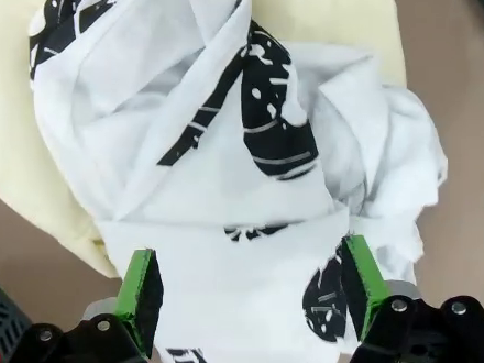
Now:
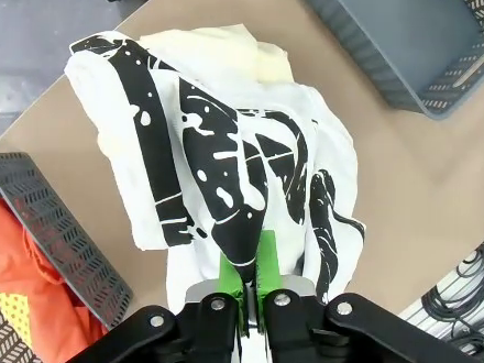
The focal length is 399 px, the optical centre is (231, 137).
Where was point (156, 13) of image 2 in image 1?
out of view
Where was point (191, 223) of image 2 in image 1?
moved
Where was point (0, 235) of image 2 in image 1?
out of view
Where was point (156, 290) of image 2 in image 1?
out of view
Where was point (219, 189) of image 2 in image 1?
moved
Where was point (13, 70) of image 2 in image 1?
out of view
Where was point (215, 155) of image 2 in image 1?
moved
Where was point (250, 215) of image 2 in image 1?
moved
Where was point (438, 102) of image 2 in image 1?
out of view
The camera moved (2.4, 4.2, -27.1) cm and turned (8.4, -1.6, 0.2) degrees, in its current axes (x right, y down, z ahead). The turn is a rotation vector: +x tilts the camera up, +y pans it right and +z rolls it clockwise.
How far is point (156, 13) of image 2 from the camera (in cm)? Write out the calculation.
Same point in image 1: out of view, so can't triangulate
Depth by eye ≈ 52.2 cm
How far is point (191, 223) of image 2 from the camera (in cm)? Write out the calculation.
Same point in image 1: it moved, so can't triangulate
Depth by eye ≈ 13.8 cm
